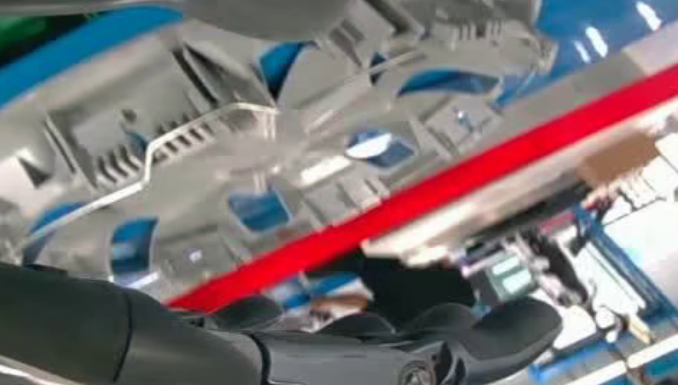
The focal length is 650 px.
Distance of point (66, 167) from camera < 70 cm? yes
How much is the distance from point (212, 104) to point (23, 169)? 9.4 cm
From point (210, 81), how far is point (66, 167)? 7.9 cm
Find the depth of point (23, 169). 30.9 cm
Depth estimate for point (212, 104), please. 31.2 cm
Tell me how far into the scene point (6, 144) sits, measured from the camera. 30.0 cm
